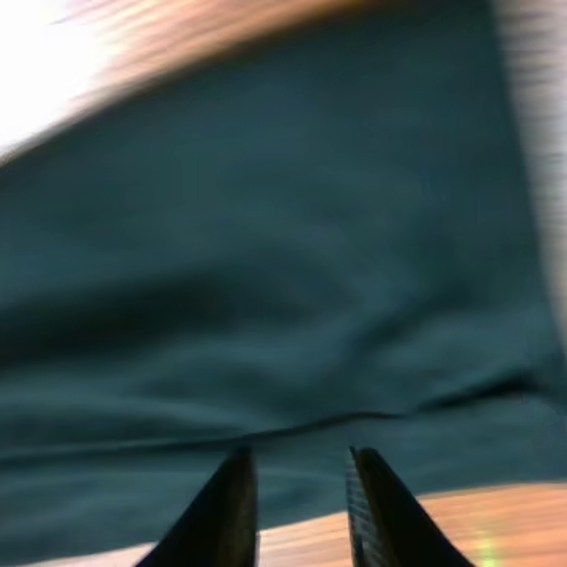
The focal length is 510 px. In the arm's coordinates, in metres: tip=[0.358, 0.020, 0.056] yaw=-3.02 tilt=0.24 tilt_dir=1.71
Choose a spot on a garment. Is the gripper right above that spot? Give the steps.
Garment: pixel (235, 274)
Spot straight below the gripper: (314, 265)
Gap right in the image ≈ -0.022 m
Gap up in the image ≈ -0.002 m
Image right, in the arm's axes = (cos(yaw), sin(yaw)) = (cos(-3.02), sin(-3.02)) = (-0.993, -0.121)
Image up, in the arm's axes = (-sin(yaw), cos(yaw)) = (0.121, -0.993)
Move = gap right × image right + gap up × image up = -0.022 × (-0.993, -0.121) + (-0.002) × (0.121, -0.993) = (0.022, 0.005) m
Target = tip + move = (0.358, 0.020) + (0.022, 0.005) = (0.380, 0.025) m
Length of the move = √(0.022² + 0.005²) = 0.023 m
Lined up (within 0.02 m)? 0.023 ≥ 0.02, so no
